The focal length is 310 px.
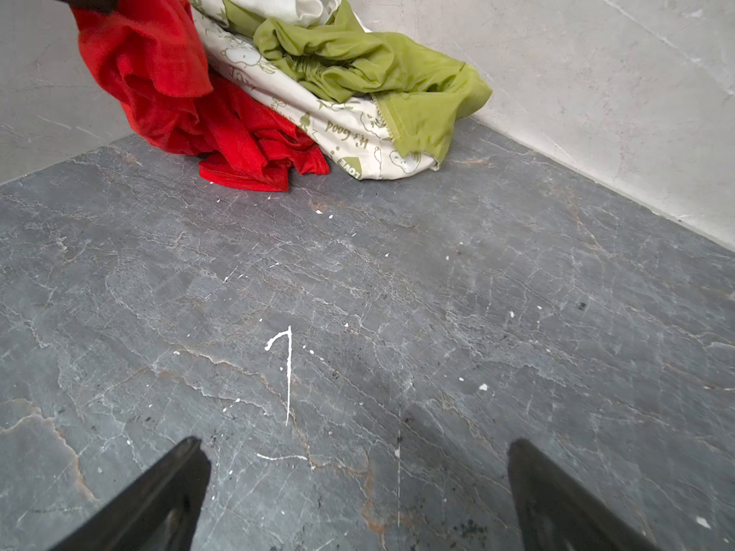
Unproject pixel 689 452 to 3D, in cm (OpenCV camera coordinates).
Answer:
(21.6, 11.1, 21.5)

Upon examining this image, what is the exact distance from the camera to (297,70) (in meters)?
0.28

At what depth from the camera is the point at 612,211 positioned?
34.4 cm

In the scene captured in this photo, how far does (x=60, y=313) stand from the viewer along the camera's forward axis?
0.799 feet

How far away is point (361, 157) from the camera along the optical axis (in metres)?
0.32

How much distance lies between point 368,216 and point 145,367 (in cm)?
22.7

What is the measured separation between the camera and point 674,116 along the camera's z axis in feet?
1.07

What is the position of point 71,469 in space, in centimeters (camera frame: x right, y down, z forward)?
(-18.6, 11.4, 18.7)

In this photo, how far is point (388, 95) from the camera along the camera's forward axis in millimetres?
294

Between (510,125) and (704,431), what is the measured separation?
1.223 feet

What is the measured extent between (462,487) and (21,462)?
28.0 cm

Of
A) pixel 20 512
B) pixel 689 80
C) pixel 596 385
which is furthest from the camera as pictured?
pixel 689 80

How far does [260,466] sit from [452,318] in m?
0.17

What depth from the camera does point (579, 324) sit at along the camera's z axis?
0.27 meters

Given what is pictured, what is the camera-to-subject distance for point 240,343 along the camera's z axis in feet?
0.78

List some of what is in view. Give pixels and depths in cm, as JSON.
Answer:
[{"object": "bench", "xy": [412, 310], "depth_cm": 26.3}]

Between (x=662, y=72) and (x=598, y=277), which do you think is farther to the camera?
(x=662, y=72)

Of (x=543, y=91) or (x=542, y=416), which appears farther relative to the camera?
(x=543, y=91)
